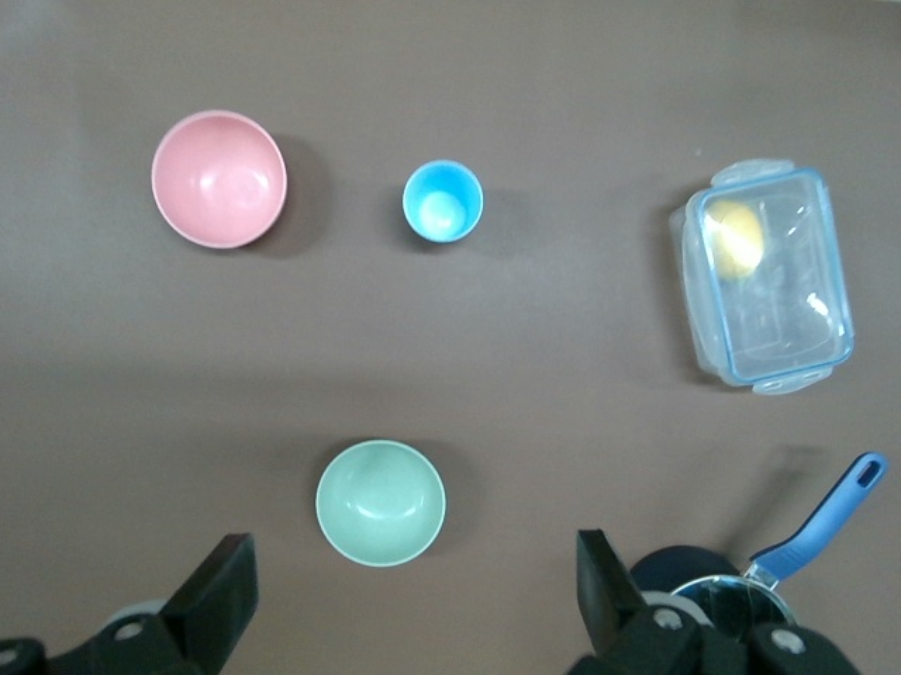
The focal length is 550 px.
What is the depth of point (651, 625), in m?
0.102
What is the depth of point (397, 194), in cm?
59.8
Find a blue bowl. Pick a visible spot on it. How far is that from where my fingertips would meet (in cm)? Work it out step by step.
Where the fingertips would meet: pixel (418, 537), depth ≈ 16.4 cm
Blue bowl: pixel (442, 193), depth ≈ 59.5 cm
Ahead = object depth − fingertip depth = 59.5 − 16.4 = 43.1 cm
Right of the fingertips ≈ -0.1 cm
Down from the fingertips ≈ -22.0 cm
Distance = √(ahead² + right² + down²) = √(43.1² + (-0.1)² + (-22.0)²) = 48.4 cm
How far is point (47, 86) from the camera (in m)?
0.586
